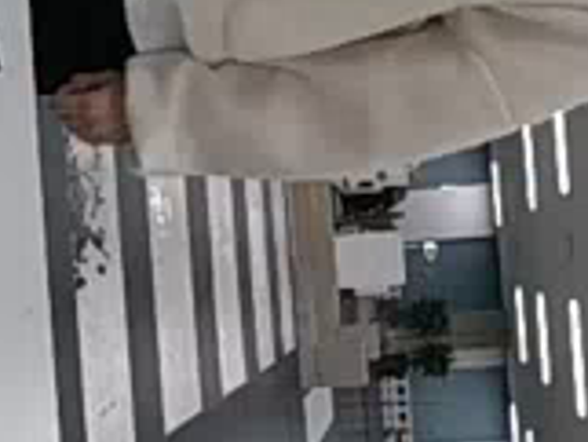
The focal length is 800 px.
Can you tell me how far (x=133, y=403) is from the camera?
2.831 meters

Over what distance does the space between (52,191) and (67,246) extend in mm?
184

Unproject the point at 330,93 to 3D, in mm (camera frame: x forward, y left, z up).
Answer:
(774, -34, 122)

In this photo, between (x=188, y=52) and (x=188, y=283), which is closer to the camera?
(x=188, y=52)

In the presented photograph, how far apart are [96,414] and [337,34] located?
2.054 meters

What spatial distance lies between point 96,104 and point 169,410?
2.589m

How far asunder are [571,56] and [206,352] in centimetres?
325.8

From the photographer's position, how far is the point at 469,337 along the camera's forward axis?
943.1 centimetres

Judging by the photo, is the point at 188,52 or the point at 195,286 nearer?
the point at 188,52

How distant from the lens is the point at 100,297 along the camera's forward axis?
2626mm

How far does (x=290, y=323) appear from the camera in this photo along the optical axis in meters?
6.232

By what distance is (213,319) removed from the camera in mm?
3987

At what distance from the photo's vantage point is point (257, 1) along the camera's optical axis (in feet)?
2.396

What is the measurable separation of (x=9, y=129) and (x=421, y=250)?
916.3 centimetres

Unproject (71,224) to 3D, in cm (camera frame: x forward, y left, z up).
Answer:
(246.5, 69.6, -1.3)

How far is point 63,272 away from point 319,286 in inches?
199.36

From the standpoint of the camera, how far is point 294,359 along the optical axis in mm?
6353

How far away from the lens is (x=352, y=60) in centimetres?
77.3

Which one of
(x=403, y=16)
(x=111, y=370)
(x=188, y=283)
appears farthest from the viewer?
(x=188, y=283)

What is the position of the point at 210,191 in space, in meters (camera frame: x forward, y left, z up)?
(4.169, 0.443, 0.149)

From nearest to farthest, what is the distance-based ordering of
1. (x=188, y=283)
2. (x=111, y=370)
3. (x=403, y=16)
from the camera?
(x=403, y=16)
(x=111, y=370)
(x=188, y=283)

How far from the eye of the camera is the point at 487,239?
31.091 feet
